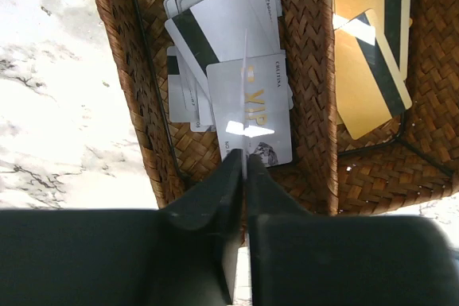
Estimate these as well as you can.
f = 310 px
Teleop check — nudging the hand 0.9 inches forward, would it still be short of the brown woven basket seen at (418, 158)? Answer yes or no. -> Yes.
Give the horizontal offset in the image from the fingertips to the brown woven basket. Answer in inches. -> Right 5.0 inches.
